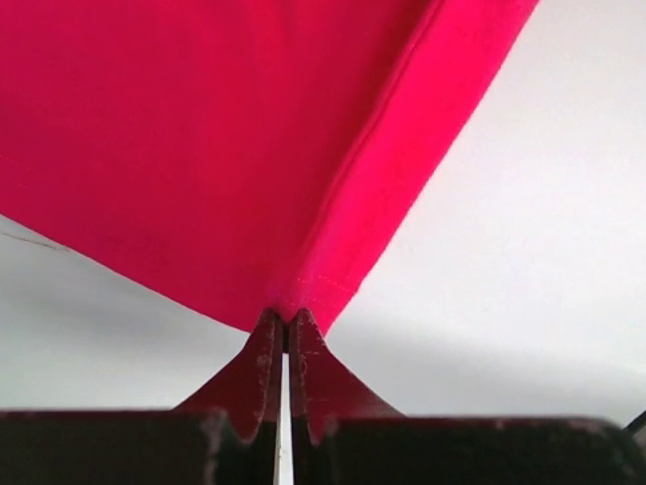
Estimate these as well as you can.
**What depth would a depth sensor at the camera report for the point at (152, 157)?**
18cm

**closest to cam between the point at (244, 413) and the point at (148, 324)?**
the point at (244, 413)

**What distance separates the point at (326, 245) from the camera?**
20cm

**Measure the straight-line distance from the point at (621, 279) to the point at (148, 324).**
21cm

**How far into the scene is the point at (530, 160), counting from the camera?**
20cm

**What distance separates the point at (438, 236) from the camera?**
21cm

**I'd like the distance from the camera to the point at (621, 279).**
23cm

